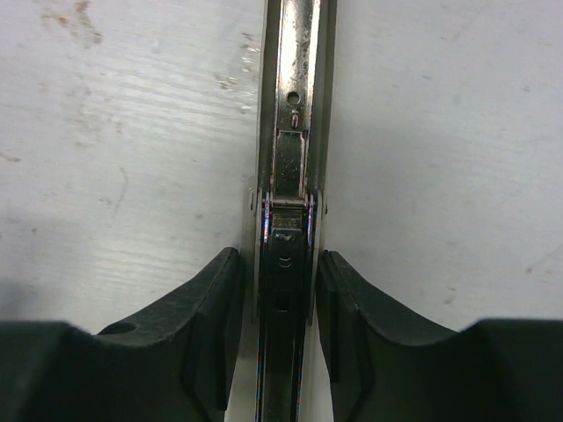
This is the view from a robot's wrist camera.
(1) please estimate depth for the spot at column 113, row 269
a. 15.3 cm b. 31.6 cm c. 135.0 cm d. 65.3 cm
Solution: a
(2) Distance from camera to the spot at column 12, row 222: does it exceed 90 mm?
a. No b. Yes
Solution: b
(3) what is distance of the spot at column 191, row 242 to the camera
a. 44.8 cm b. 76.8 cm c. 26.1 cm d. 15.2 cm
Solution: d
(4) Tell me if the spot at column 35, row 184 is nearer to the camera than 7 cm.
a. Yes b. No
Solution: b
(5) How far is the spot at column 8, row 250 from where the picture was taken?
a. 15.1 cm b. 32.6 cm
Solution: a
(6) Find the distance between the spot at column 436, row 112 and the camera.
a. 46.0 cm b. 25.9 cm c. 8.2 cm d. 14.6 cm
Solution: d
